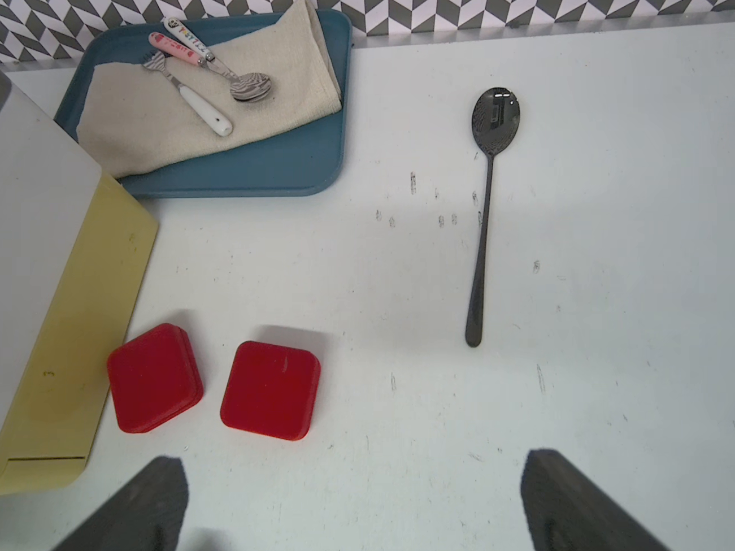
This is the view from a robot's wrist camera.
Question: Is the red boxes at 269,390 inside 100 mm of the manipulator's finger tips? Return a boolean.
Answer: False

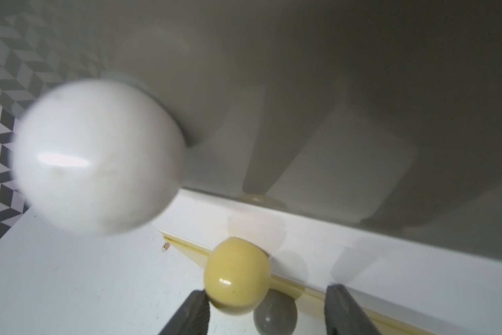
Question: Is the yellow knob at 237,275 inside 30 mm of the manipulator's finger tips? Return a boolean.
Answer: True

